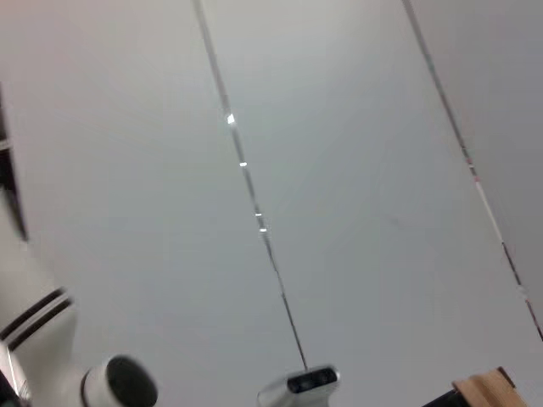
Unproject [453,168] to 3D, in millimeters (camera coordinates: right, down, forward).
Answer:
(336, -69, 985)

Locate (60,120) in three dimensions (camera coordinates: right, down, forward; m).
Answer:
(-0.392, -0.152, 0.938)

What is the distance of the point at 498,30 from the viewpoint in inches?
38.01

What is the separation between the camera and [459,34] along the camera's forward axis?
39.83 inches

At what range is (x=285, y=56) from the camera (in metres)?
1.023

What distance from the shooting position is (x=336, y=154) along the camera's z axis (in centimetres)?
97.8

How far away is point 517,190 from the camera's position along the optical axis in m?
0.930

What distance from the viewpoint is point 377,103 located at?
1013mm

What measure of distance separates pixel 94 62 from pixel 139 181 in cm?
24.9

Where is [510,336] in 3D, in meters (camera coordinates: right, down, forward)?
(0.408, 0.230, 0.908)

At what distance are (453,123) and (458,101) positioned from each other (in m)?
0.044

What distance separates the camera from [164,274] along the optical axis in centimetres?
89.5

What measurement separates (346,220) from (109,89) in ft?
1.653

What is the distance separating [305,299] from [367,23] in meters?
0.577

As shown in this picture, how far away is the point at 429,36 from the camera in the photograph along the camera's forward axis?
104.2 centimetres

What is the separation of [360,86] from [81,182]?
1.827 feet

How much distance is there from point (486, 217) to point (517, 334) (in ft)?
0.699

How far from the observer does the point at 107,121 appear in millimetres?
948
